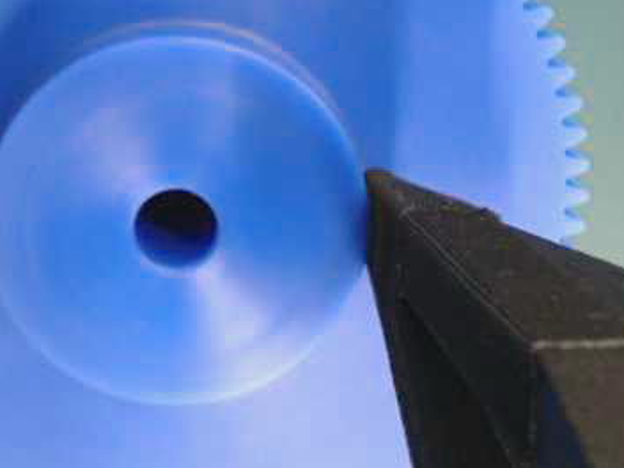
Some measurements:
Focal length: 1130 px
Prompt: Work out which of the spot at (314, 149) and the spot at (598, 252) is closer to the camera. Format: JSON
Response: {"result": "spot at (314, 149)"}

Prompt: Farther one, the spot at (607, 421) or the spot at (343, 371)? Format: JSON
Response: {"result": "spot at (343, 371)"}

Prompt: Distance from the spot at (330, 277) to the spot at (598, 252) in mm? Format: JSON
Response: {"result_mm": 57}

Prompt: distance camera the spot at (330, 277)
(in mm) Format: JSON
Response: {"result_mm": 163}

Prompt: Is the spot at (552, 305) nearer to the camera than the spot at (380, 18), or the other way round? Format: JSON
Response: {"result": "spot at (552, 305)"}

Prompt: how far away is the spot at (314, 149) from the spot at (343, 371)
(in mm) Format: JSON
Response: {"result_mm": 43}

